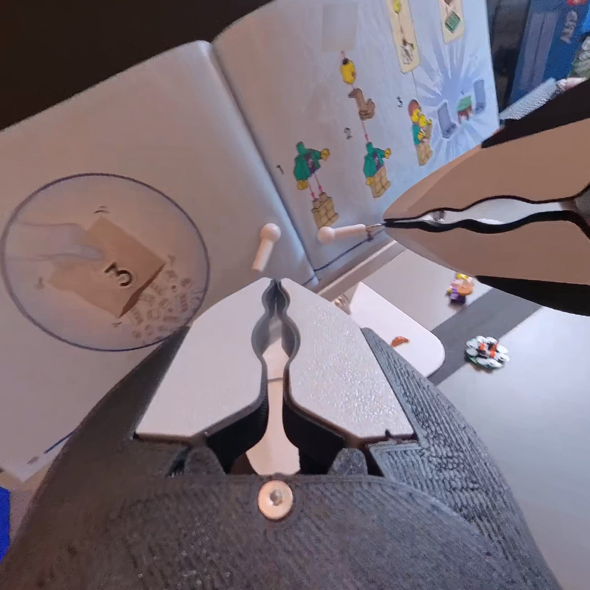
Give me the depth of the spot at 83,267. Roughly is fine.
12 centimetres
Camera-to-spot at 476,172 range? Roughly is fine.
14 centimetres
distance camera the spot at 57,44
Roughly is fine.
11 centimetres
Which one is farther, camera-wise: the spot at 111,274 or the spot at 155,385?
the spot at 111,274
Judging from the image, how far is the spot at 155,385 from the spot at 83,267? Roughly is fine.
8 centimetres
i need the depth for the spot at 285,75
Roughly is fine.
14 centimetres
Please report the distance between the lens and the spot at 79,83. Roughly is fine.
11 centimetres
